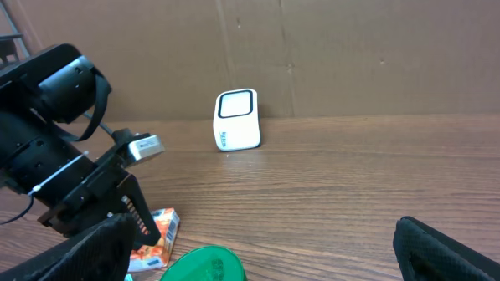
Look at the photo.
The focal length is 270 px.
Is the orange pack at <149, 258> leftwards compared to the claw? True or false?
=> true
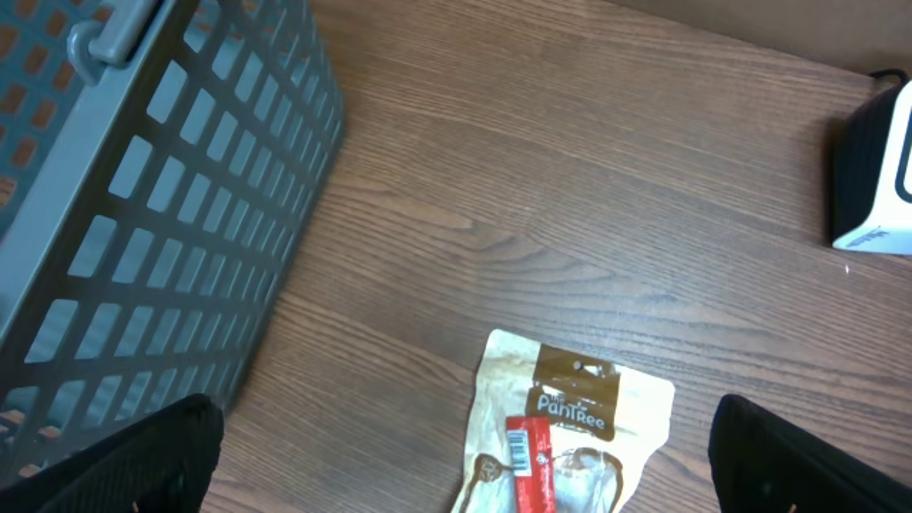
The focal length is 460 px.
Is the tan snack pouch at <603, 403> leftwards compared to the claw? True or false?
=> false
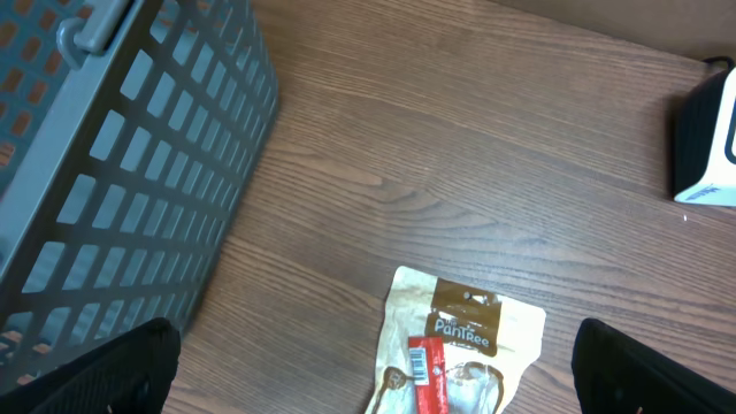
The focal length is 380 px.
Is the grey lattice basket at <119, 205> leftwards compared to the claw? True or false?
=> true
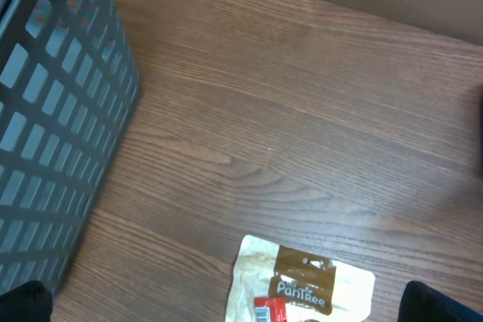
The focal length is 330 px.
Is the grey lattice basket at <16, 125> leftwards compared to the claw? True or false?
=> true
